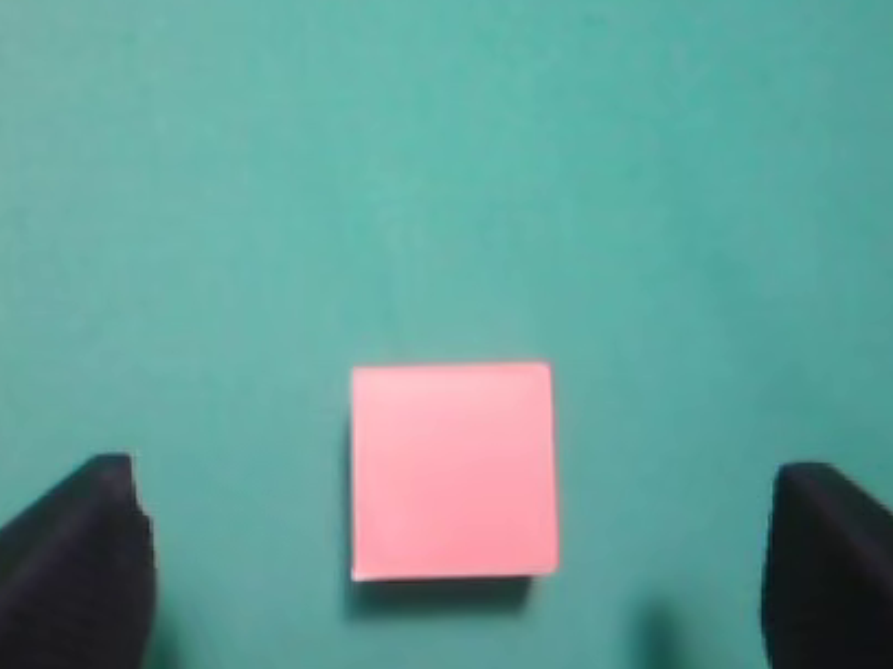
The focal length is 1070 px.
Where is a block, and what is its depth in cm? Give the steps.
Location: (450, 439)
Edges: (449, 367), (455, 577)
Span in pixels = sqrt((455 - 449)**2 + (577 - 367)**2) = 210 px
Actual span ~ 3.0 cm
Distance from the camera = focal length * actual span / span in pixels = 1070 * 3.0 / 210 = 15.3 cm
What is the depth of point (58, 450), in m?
0.18
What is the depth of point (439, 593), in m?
0.18
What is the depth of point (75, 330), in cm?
18.7
